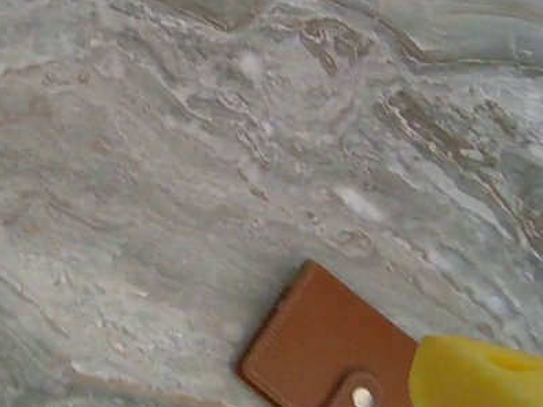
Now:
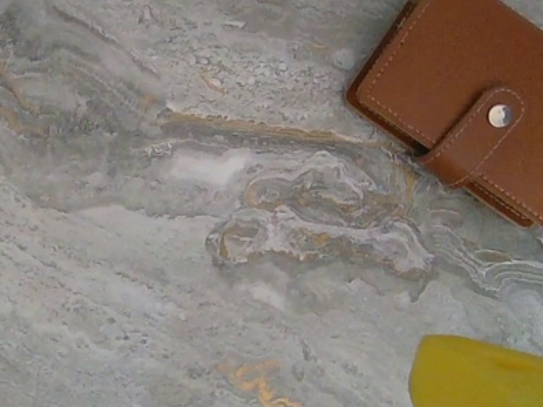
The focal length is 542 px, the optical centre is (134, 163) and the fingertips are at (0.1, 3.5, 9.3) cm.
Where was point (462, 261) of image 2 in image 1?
out of view
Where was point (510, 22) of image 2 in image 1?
[365, 313]
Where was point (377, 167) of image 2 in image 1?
out of view
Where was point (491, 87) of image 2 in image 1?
[353, 371]
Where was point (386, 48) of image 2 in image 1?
[268, 327]
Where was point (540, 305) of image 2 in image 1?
out of view
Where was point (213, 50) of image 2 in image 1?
[119, 315]
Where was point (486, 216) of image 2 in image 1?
out of view
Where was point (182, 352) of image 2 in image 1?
out of view
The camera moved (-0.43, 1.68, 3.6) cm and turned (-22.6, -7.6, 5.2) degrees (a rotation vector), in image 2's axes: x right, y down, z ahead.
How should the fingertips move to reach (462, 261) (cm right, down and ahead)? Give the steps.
In image 1: out of view, so can't triangulate
Estimated depth ≈ 24.9 cm
Right of the camera ≈ 15.3 cm
Down from the camera ≈ 4.6 cm
Offset = (right, down, depth) − fingertips = (15.3, 4.6, 24.9) − (0.1, 3.5, 9.3) = (15.2, 1.1, 15.6) cm
Is that point where the fingertips would close? no
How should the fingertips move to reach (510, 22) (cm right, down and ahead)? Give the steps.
In image 1: (365, 313)
Lens distortion: small
With the camera's turn undone = (365, 313) rotated by (22.6, 7.6, -5.2) degrees = (453, 72)
Shift in x = 453 − 510 = -57 px
Pixels from centre = 453 − 134 = 319 px
Depth = (focal length × move right − pixels from centre × move ahead) ÷ shift = (542 × (-0.43) − 319 × 3.6) ÷ (-57) = (-233.06 − 1148.4) ÷ (-57) = -1381.46 ÷ (-57) = 24.2 cm
Right of the camera ≈ 17.1 cm
Down from the camera ≈ -6.4 cm
Offset = (right, down, depth) − fingertips = (17.1, -6.4, 24.2) − (0.1, 3.5, 9.3) = (17.0, -9.9, 14.9) cm
Is that point where the fingertips would close? no
